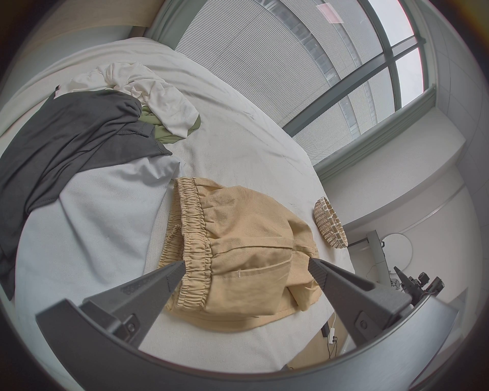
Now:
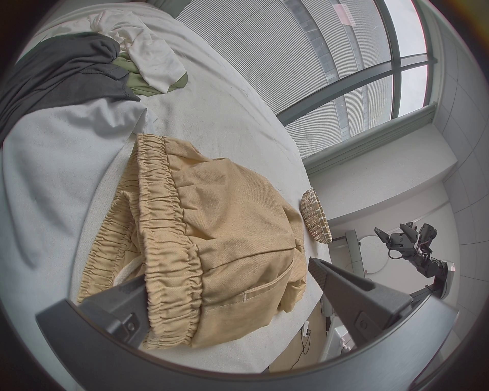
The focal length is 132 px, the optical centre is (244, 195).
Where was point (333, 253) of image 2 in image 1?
[355, 256]
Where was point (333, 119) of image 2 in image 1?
[341, 119]
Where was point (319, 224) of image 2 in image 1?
[332, 230]
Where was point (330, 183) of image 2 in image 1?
[345, 186]
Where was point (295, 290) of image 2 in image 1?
[309, 291]
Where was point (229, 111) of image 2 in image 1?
[239, 140]
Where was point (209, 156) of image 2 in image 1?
[227, 185]
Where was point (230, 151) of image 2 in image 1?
[244, 178]
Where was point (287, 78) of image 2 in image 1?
[288, 91]
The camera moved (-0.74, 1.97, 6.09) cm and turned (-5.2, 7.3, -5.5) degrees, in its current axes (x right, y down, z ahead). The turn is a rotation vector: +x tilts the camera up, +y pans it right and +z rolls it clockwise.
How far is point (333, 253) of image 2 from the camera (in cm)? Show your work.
Match in image 1: (355, 256)
Lens distortion: too large to triangulate
Depth by eye ~ 200.0 cm
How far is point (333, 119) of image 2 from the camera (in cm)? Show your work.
Match in image 1: (341, 119)
Lens distortion: too large to triangulate
Depth by eye ~ 119.9 cm
